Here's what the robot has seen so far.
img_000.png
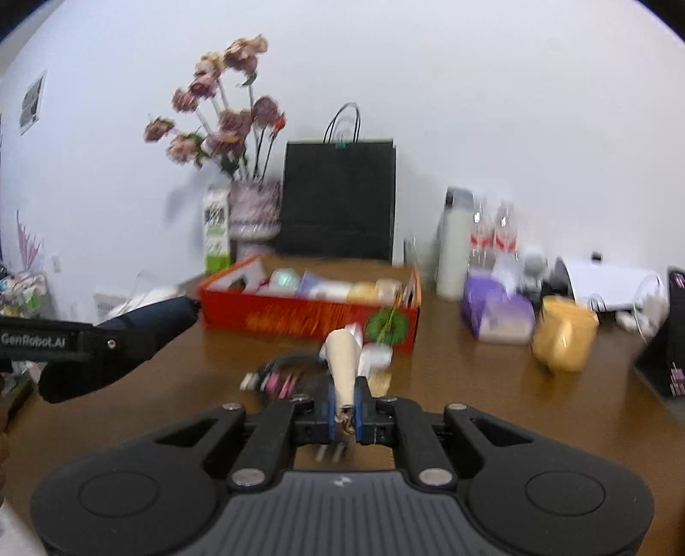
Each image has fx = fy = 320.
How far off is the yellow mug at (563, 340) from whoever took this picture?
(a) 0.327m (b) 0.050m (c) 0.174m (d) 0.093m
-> (a) 0.327m
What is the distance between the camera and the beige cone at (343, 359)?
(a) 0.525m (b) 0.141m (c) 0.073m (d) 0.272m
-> (b) 0.141m
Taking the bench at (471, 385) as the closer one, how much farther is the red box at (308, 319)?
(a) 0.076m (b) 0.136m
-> (a) 0.076m
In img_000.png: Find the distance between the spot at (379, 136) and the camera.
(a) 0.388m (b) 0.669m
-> (b) 0.669m
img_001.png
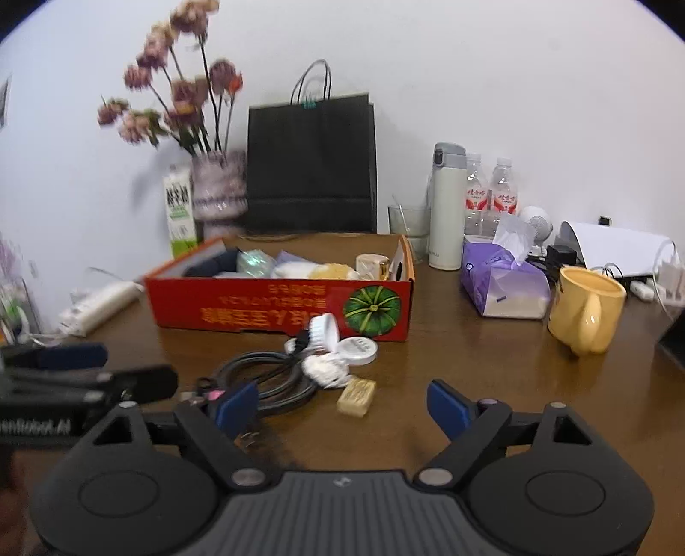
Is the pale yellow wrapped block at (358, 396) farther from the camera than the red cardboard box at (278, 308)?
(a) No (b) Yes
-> (a) No
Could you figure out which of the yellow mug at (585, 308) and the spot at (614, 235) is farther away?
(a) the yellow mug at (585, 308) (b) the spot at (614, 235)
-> (b) the spot at (614, 235)
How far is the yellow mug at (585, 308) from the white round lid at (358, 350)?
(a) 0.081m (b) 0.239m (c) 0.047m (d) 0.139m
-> (b) 0.239m
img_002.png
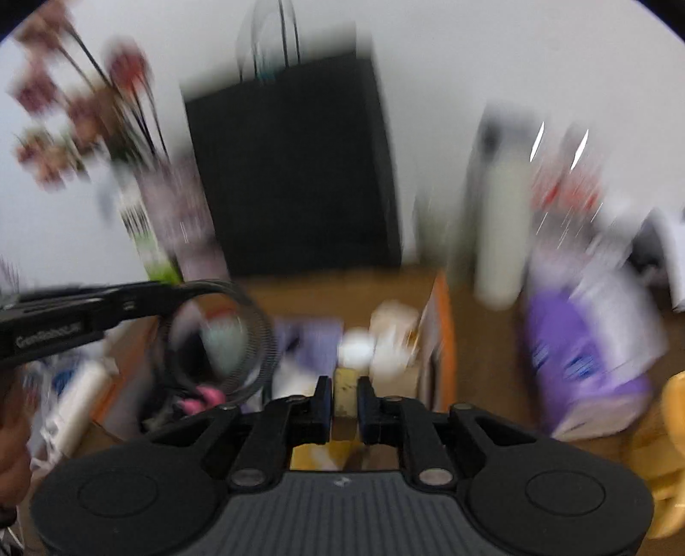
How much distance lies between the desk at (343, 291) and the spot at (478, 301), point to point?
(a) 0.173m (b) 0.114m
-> (a) 0.173m
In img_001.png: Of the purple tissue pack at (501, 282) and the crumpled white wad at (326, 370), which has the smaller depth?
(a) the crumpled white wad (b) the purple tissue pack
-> (a) the crumpled white wad
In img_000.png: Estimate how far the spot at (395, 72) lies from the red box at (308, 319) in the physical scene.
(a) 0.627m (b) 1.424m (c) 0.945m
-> (a) 0.627m
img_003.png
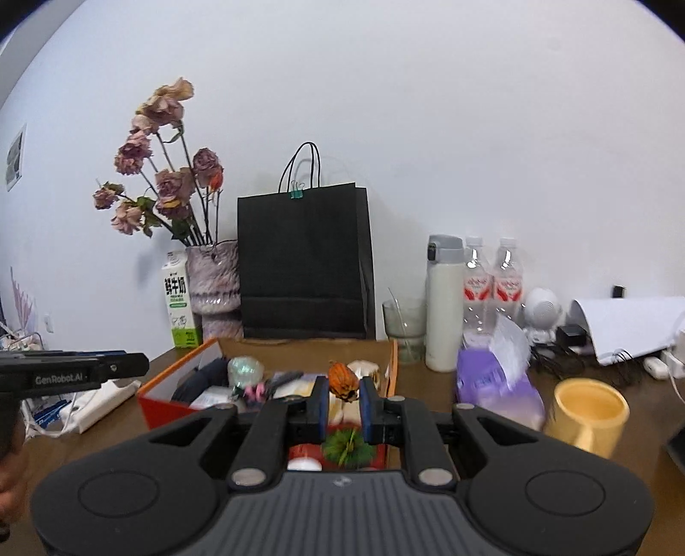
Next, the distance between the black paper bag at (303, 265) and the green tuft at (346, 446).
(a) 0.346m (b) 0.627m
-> (a) 0.346m
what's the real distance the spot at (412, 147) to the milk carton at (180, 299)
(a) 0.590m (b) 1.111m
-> (a) 0.590m
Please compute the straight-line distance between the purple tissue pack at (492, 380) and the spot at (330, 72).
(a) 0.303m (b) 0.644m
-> (b) 0.644m
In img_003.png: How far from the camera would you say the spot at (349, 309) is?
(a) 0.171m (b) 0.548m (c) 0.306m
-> (b) 0.548m
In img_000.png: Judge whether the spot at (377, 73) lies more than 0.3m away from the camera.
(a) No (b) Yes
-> (b) Yes
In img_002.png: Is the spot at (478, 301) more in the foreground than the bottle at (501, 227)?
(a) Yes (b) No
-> (b) No
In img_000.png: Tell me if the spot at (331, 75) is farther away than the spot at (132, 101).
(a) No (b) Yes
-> (a) No
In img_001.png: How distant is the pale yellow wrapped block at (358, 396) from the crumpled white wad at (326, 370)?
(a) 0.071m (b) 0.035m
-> (b) 0.035m
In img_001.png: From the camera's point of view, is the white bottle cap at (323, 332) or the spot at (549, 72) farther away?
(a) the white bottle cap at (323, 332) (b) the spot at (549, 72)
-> (b) the spot at (549, 72)
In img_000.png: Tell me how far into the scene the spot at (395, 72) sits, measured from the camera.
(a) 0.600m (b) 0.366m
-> (a) 0.600m
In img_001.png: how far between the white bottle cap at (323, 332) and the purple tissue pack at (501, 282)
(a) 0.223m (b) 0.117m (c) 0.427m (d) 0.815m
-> (a) 0.223m
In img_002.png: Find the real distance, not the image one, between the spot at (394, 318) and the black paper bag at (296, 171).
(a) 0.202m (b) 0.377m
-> (a) 0.202m
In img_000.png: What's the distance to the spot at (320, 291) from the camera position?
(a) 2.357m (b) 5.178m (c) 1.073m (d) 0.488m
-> (d) 0.488m
